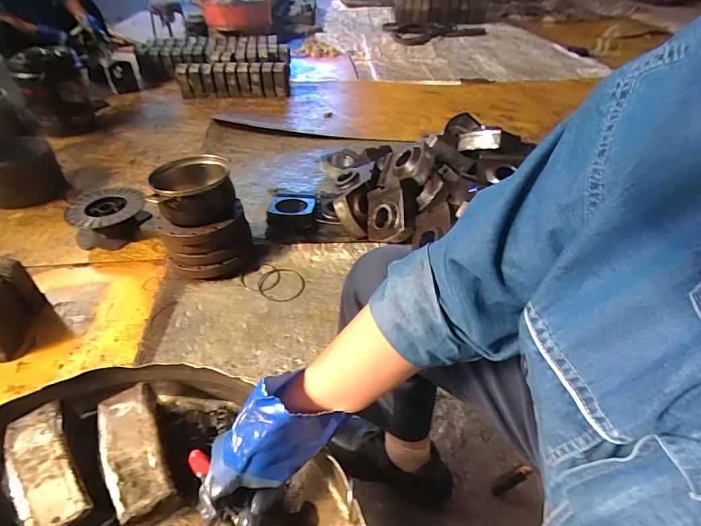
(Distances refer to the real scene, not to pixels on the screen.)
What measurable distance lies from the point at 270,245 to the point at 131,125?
1663 mm

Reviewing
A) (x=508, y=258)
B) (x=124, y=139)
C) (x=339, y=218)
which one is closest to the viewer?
(x=508, y=258)

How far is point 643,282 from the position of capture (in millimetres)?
217

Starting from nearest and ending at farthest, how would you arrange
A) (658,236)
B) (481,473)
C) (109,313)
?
1. (658,236)
2. (481,473)
3. (109,313)

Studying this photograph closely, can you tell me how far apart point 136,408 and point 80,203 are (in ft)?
4.171

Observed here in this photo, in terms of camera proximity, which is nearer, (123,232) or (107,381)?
(107,381)

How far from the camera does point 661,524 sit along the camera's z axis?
22.4 centimetres

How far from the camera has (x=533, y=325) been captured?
277mm

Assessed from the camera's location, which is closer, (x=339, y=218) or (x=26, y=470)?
(x=26, y=470)

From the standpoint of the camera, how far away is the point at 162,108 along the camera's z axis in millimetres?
2515

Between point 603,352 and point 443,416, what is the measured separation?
29.46 inches

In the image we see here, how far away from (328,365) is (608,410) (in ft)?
0.809

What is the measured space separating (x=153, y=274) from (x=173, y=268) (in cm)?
10.8

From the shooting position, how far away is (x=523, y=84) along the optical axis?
2278 millimetres

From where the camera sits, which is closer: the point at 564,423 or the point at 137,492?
the point at 564,423

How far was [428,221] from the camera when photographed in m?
1.278

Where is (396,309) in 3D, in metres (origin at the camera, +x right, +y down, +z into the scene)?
(0.043, 0.043, 0.379)

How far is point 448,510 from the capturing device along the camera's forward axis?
78.6 cm

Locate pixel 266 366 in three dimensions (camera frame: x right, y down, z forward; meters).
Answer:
(-0.215, 0.263, 1.029)

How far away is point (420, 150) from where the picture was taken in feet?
4.697

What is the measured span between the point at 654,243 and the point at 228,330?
1.049m

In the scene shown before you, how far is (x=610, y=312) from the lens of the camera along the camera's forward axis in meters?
0.232

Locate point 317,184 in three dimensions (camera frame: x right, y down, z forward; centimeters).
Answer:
(-14.5, -34.5, 176.8)
